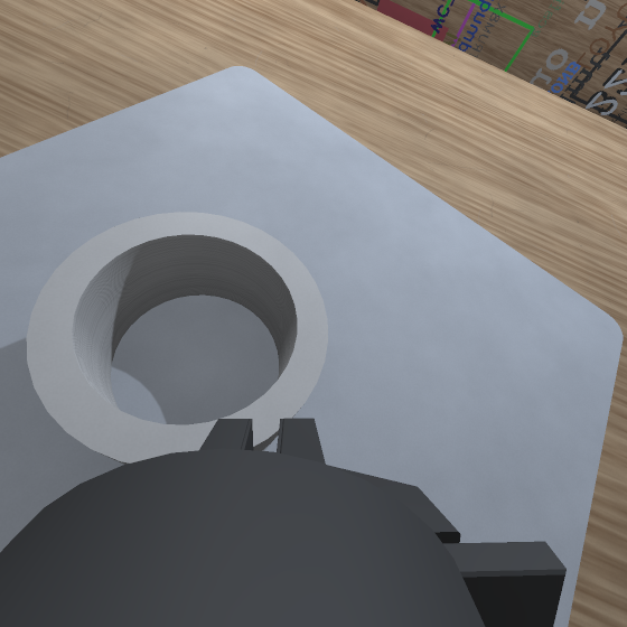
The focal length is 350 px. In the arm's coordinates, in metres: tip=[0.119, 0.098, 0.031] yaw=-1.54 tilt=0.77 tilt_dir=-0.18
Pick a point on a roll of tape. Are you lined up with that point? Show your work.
Roll of tape: at (147, 280)
Where the gripper would land if lowered vertically: (251, 468)
Offset right in the image ≈ -0.053 m
Offset up in the image ≈ 0.074 m
Image right, in the arm's axes = (cos(yaw), sin(yaw)) = (cos(-1.54), sin(-1.54)) = (0.031, -1.000)
Image up, in the arm's axes = (-sin(yaw), cos(yaw)) = (1.000, 0.031)
Move = offset right * image right + offset up * image up = -0.053 * (0.031, -1.000) + 0.074 * (1.000, 0.031) = (0.072, 0.055) m
Goal = tip + move = (0.119, 0.098) + (0.072, 0.055) = (0.191, 0.153) m
Length of the move = sqrt(0.072^2 + 0.055^2) = 0.091 m
Lined up (within 0.02 m)? 0.091 >= 0.02, so no
